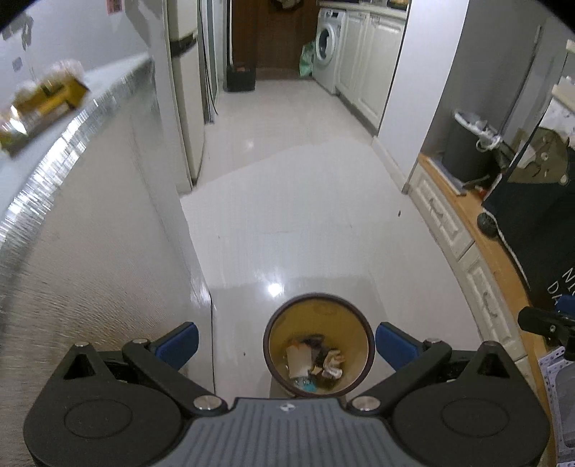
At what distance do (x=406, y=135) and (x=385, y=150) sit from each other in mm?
238

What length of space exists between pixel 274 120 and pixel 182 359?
183.9cm

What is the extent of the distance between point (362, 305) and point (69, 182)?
89.9 centimetres

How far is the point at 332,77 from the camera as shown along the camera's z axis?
1885mm

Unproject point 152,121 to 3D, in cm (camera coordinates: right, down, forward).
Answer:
(-19.8, -20.7, 31.9)

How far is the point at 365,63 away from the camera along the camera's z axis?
137.3 centimetres

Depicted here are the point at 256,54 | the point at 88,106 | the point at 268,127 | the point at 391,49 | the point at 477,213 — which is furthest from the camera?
the point at 256,54

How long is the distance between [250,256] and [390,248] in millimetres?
571

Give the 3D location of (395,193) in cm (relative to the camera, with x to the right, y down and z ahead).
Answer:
(56.0, -35.8, 127.4)

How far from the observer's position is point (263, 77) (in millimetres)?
2234

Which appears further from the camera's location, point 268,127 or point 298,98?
point 298,98

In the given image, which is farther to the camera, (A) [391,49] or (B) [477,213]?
(A) [391,49]

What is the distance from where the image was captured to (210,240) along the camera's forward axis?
40.08 inches

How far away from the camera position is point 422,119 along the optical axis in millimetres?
997

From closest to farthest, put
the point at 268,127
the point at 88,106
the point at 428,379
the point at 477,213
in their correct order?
the point at 428,379, the point at 88,106, the point at 477,213, the point at 268,127

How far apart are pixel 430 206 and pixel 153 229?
115.7cm

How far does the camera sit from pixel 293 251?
1015mm

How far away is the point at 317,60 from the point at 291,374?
262.9 cm

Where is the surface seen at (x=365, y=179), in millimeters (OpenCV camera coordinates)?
(410, -432, 1318)

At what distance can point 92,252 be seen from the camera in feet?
0.564

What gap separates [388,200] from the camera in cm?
123.8

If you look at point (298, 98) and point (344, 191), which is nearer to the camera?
point (344, 191)

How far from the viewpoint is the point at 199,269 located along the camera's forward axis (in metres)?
0.721
